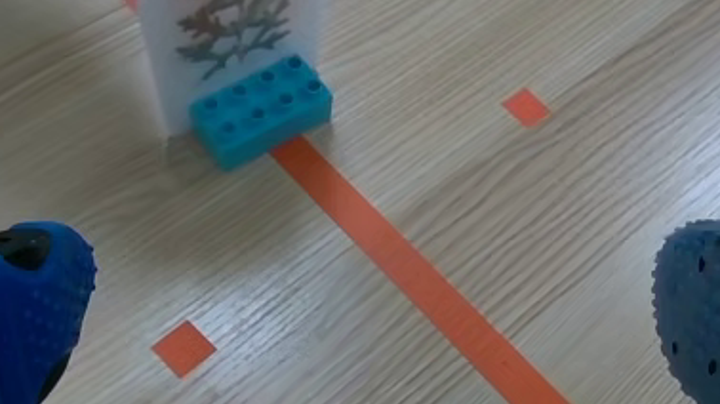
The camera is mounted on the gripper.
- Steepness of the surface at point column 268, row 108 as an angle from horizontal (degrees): 10
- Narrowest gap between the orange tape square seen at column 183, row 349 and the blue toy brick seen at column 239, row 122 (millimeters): 77
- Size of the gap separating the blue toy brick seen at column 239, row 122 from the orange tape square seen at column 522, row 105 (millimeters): 94
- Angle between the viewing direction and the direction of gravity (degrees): 33
